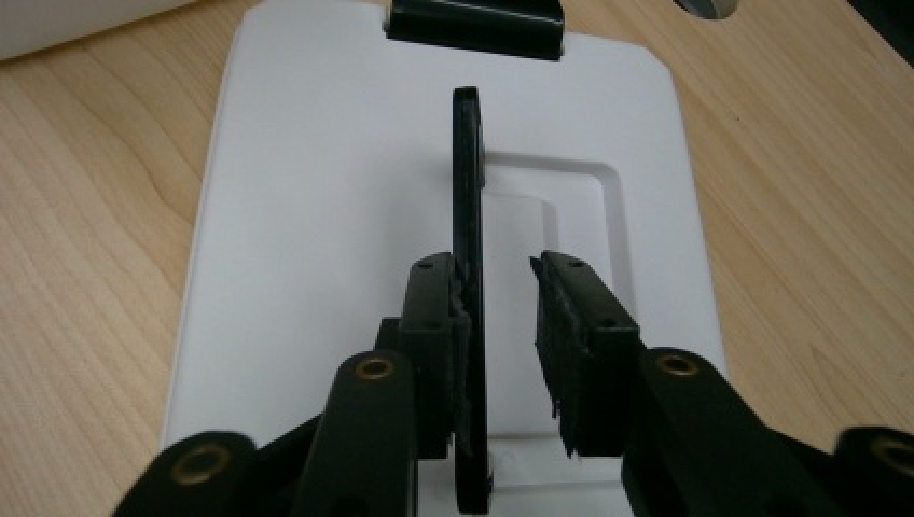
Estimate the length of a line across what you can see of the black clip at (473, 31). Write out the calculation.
Real size ≈ 6.9 cm
Endpoints: (386, 31), (563, 31)
Apparent size = 563 - 386 = 177 px
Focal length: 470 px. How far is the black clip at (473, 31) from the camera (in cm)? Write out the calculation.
Depth = focal length × real size / apparent size = 470 × 6.9 / 177 = 18.3 cm
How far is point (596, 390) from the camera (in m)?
0.076
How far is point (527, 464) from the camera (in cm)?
14.3
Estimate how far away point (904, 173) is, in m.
0.253
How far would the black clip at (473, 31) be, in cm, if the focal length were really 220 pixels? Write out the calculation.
Depth = focal length × real size / apparent size = 220 × 6.9 / 177 = 8.6 cm
